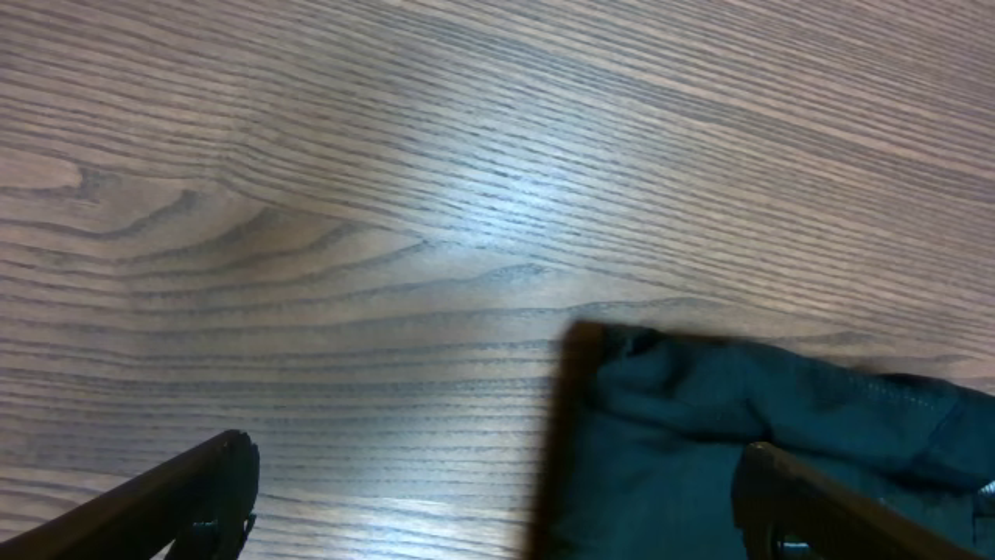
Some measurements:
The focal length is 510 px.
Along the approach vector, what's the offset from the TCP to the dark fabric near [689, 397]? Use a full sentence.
The forward distance from the fingertips along the approach axis to the dark fabric near [689, 397] is 11.4cm.
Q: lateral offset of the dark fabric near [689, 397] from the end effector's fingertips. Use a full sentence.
Taken left-right from the claw, the dark fabric near [689, 397] is located 8.8cm right.
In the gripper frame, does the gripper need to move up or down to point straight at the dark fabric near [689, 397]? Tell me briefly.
It's down.
